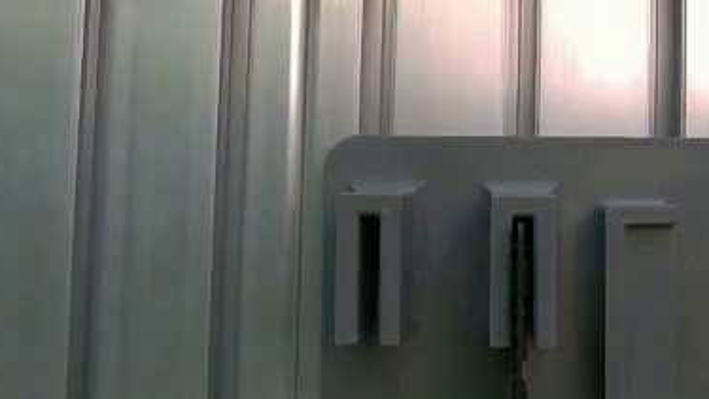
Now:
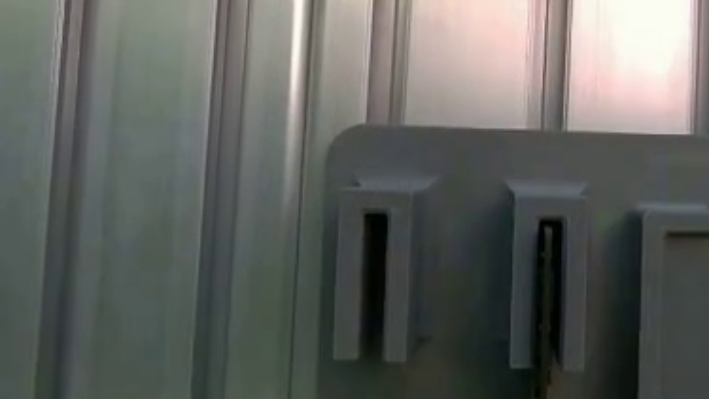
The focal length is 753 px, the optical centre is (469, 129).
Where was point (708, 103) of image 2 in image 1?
[665, 107]
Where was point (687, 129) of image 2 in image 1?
[646, 132]
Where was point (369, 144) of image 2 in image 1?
[362, 153]
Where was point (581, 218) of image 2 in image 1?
[550, 214]
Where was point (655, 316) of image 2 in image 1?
[618, 299]
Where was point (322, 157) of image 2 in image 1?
[320, 166]
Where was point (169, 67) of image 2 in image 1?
[179, 87]
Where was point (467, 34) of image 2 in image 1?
[447, 52]
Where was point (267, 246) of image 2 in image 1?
[272, 246]
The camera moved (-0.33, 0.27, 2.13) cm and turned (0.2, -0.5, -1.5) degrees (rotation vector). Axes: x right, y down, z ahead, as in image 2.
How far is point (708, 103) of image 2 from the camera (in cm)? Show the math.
Match in image 1: (665, 107)
Lens distortion: small
Corrected for the turn = (665, 107) rotated by (-0.2, 0.5, 1.5) degrees = (672, 115)
Parallax in x = 672 - 708 = -36 px
Pixels from centre = 672 - 469 = 203 px
Depth = (focal length * move right - pixels from centre * move ahead) / parallax = (753 * (-0.33) - 203 * 2.13) / (-36) = (-248.49 - 432.39) / (-36) = -680.88 / (-36) = 18.9 cm
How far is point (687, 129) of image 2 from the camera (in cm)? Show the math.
Match in image 1: (646, 132)
Lens distortion: small
Corrected for the turn = (646, 132) rotated by (-0.2, 0.5, 1.5) degrees = (653, 139)
Parallax in x = 653 - 687 = -34 px
Pixels from centre = 653 - 469 = 184 px
Depth = (focal length * move right - pixels from centre * move ahead) / parallax = (753 * (-0.33) - 184 * 2.13) / (-34) = (-248.49 - 391.92) / (-34) = -640.41 / (-34) = 18.8 cm
